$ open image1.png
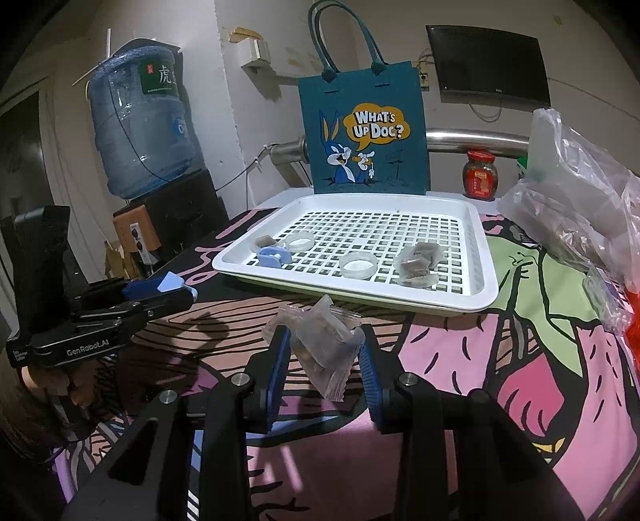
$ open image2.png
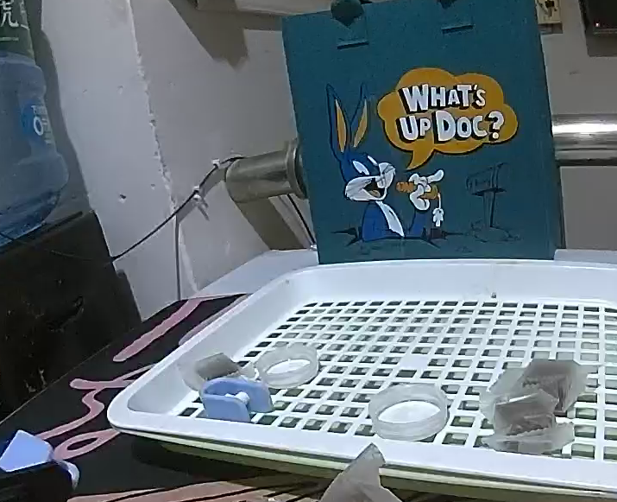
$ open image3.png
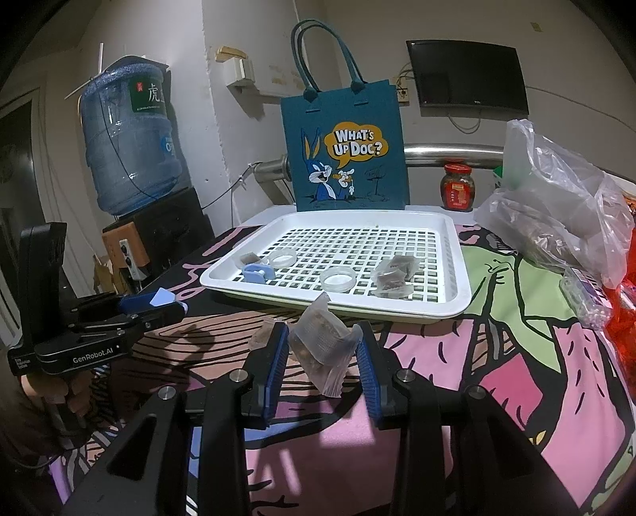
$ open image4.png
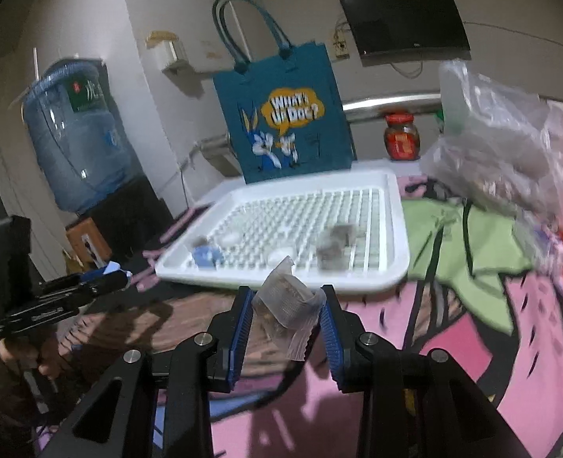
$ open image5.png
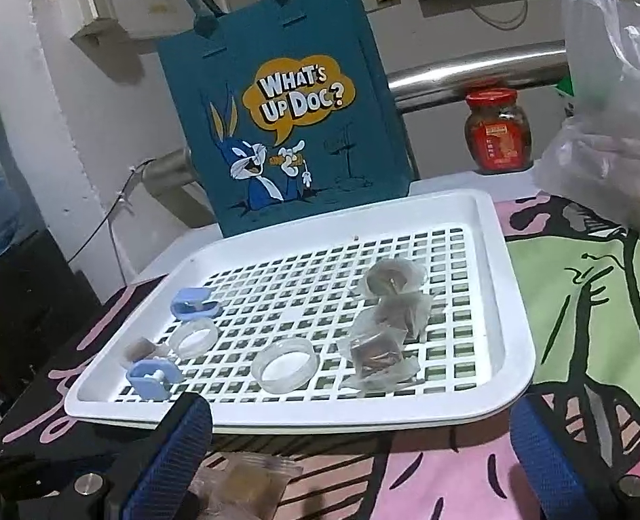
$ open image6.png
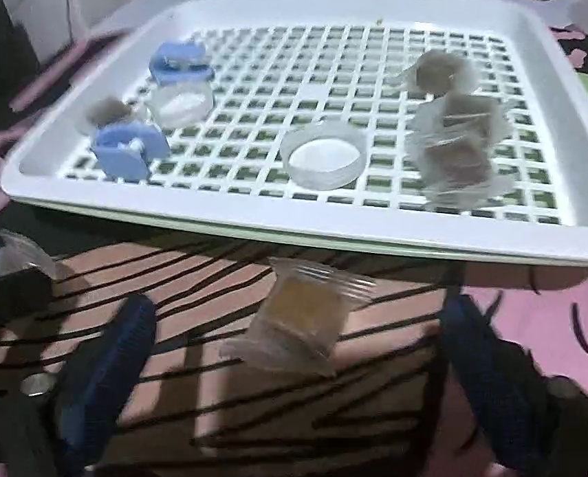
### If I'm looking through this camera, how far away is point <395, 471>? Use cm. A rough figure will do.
Maybe 12 centimetres.

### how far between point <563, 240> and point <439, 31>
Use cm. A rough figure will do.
I'd say 23 centimetres.

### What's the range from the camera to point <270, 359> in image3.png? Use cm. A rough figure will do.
It's 9 centimetres away.

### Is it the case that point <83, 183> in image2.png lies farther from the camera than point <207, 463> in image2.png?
yes

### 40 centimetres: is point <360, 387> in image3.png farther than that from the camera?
no

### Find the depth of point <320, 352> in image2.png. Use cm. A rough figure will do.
Somewhere near 37 centimetres.

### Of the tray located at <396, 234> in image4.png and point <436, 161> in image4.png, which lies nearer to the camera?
The tray located at <396, 234> in image4.png, by the look of it.

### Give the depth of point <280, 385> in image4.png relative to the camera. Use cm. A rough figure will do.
I'd estimate 16 centimetres.

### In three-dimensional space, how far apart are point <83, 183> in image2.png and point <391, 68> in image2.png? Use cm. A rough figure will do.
Roughly 45 centimetres.

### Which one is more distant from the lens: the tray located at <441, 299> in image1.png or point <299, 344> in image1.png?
Farther: the tray located at <441, 299> in image1.png

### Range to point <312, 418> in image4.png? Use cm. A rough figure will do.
That's 13 centimetres.

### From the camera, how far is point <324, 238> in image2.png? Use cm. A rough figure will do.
It's about 60 centimetres away.

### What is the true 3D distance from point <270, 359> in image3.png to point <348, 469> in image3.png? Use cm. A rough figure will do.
It's about 10 centimetres.

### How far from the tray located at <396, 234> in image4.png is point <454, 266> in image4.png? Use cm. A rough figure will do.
Straight line: 7 centimetres.

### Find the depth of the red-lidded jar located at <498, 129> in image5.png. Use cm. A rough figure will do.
Approximately 45 centimetres.

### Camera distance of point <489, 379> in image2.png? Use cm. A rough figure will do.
Maybe 28 centimetres.

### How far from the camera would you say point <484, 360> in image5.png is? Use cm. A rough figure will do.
Point <484, 360> in image5.png sits about 20 centimetres away.

